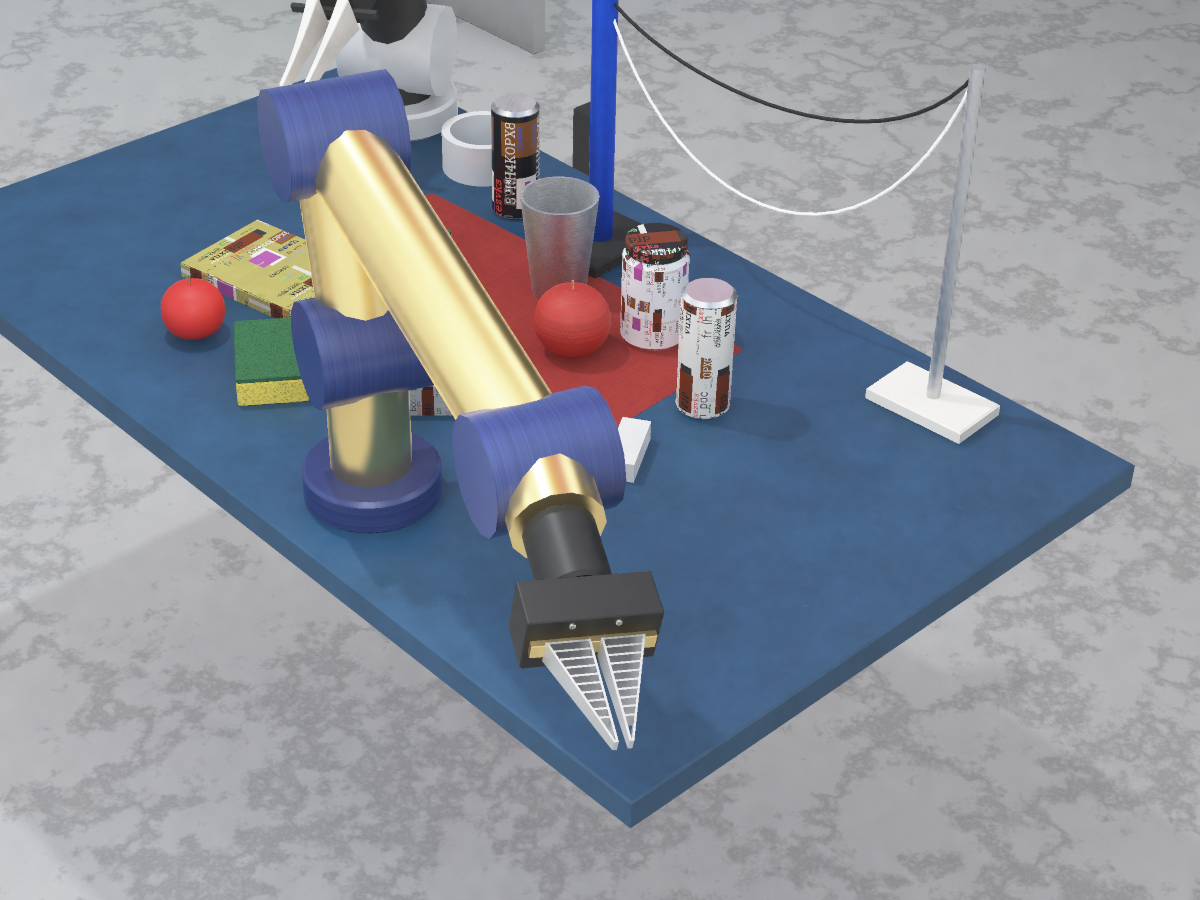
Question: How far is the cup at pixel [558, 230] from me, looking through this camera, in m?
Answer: 2.12 m

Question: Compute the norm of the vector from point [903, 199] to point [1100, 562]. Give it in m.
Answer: 1.08 m

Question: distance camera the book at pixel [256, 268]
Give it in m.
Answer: 2.20 m

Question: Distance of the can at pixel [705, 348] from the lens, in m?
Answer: 1.97 m

